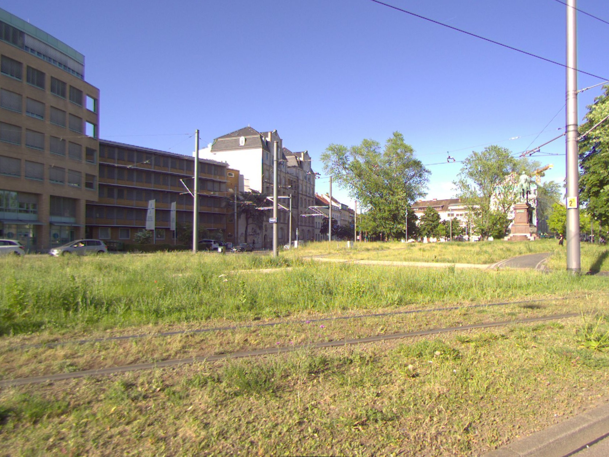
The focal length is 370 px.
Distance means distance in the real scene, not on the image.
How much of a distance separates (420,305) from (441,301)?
0.72 m

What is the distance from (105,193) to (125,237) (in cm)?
737

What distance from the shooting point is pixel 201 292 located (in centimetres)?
880

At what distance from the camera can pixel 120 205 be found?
6139cm

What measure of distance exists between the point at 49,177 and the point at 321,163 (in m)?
42.6

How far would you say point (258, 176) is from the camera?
7831 centimetres

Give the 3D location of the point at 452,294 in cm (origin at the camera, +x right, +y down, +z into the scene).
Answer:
(373, 160, 931)

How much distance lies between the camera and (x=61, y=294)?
6581mm

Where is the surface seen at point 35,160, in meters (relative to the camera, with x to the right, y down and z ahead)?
(-31.80, -7.67, 45.41)

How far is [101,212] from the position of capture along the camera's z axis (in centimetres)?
5944

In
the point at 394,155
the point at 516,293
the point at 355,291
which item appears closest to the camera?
the point at 355,291

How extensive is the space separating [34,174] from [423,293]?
50.7 metres

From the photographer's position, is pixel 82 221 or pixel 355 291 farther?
pixel 82 221

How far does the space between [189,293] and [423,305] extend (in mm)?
5395

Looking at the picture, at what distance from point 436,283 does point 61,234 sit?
5264 cm

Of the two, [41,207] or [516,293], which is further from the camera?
[41,207]

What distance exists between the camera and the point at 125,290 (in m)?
8.18

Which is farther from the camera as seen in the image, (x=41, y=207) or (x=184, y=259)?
(x=41, y=207)

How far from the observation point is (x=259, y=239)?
7790cm

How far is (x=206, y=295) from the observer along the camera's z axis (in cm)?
857

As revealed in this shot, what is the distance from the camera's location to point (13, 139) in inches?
1699

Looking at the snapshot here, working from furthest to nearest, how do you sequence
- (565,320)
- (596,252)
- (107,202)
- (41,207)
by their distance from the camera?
(107,202) > (41,207) > (596,252) > (565,320)

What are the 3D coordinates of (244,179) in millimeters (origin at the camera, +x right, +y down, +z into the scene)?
(-12621, -9917, 79453)
